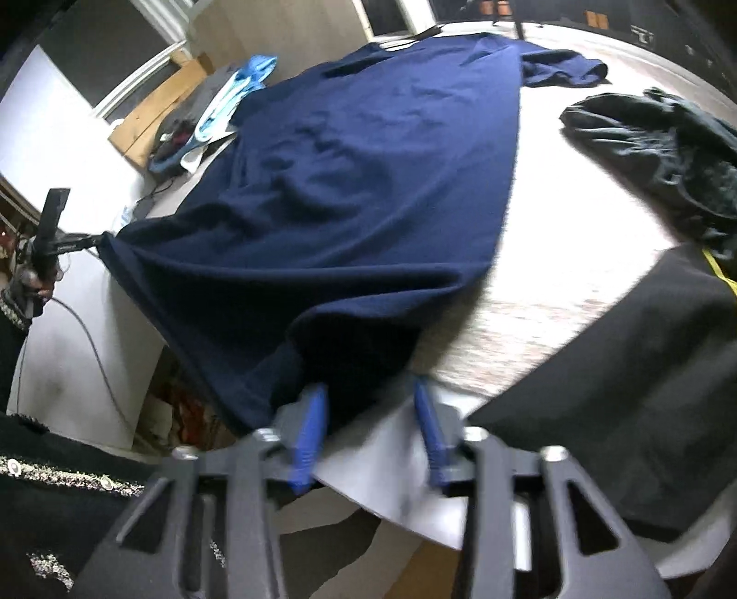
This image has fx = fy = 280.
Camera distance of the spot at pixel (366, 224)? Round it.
18cm
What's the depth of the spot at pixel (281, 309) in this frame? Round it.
17cm
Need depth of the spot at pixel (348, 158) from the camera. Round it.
22cm
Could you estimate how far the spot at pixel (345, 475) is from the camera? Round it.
13cm
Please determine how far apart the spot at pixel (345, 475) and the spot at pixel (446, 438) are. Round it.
8cm
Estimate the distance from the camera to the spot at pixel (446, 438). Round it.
7cm
